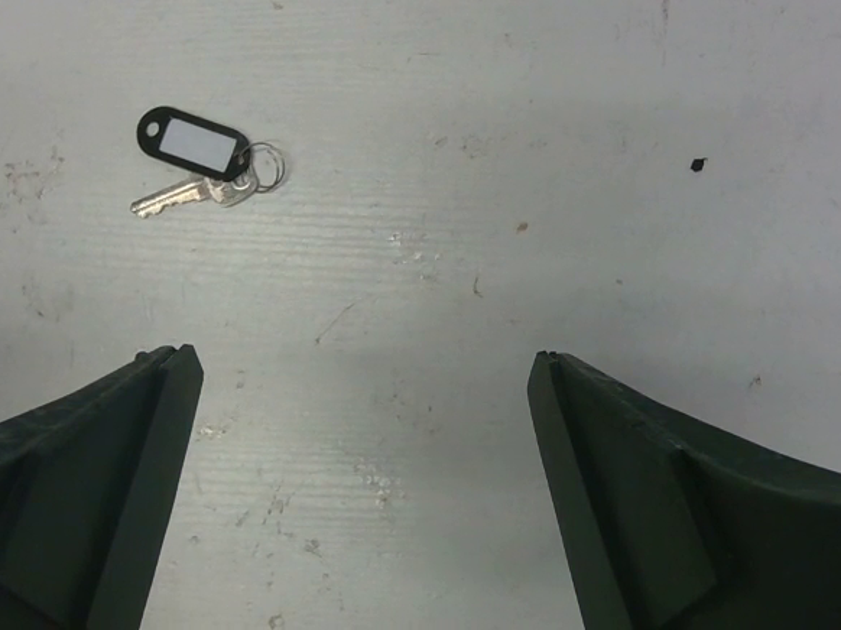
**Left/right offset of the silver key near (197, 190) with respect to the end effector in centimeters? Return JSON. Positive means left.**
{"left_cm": 6.8}

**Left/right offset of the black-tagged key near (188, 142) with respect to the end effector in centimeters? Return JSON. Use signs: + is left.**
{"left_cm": 7.1}

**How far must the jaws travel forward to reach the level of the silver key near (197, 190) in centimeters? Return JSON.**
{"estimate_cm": 10.8}

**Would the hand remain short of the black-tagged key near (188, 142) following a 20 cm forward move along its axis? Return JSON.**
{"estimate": false}

